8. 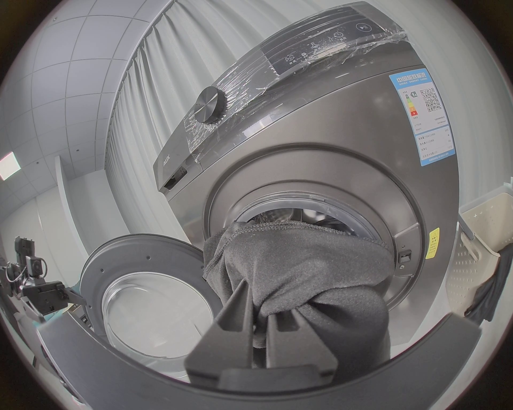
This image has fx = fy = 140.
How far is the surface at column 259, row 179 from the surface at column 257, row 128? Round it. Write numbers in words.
Eight centimetres
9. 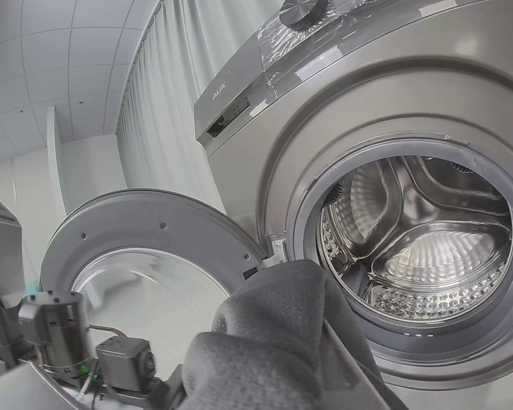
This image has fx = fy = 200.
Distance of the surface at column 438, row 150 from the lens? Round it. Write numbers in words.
Twelve centimetres
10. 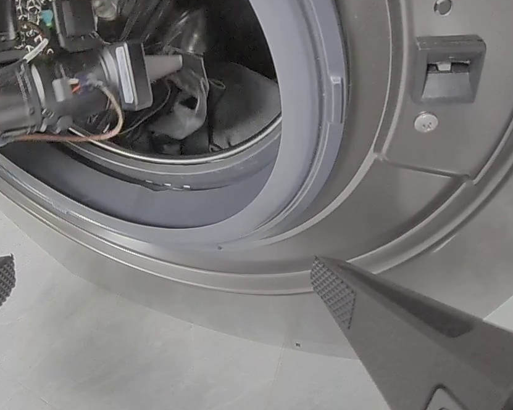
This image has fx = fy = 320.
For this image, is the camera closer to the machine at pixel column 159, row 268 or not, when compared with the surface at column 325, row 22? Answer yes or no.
No
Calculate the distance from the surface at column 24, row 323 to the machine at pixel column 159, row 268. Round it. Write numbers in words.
Forty-six centimetres
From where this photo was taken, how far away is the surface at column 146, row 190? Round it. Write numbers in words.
Twenty-nine centimetres
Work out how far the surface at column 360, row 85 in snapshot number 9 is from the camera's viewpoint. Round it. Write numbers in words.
Sixteen centimetres
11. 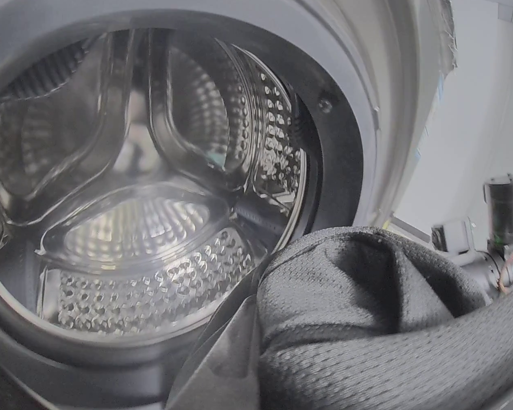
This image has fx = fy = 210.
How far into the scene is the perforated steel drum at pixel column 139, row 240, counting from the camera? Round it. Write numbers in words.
Thirty-seven centimetres
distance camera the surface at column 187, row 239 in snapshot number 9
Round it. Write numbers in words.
Twenty-eight centimetres
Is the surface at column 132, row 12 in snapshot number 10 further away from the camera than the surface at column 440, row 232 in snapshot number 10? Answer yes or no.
Yes
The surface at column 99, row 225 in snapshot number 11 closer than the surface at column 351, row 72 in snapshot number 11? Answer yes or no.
No
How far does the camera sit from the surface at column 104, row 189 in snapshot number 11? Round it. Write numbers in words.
Thirty centimetres
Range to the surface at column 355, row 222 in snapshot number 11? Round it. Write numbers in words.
Nineteen centimetres
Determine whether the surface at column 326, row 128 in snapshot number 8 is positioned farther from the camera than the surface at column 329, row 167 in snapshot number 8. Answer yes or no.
No
